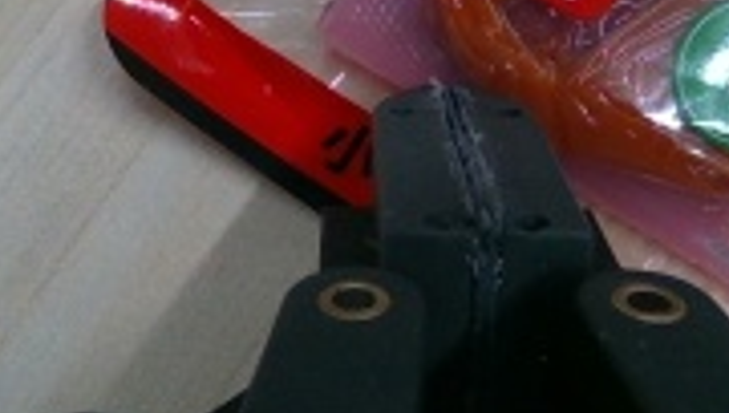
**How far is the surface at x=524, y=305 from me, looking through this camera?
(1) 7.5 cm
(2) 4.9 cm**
1

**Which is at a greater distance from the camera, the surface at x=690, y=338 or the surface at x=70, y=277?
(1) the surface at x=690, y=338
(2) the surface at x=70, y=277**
2

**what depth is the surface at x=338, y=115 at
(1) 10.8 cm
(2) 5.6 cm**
1

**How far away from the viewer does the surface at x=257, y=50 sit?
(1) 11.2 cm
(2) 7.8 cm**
1

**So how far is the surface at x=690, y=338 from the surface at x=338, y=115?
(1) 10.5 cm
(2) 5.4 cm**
2

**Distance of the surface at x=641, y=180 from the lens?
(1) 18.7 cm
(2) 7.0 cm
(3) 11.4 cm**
3

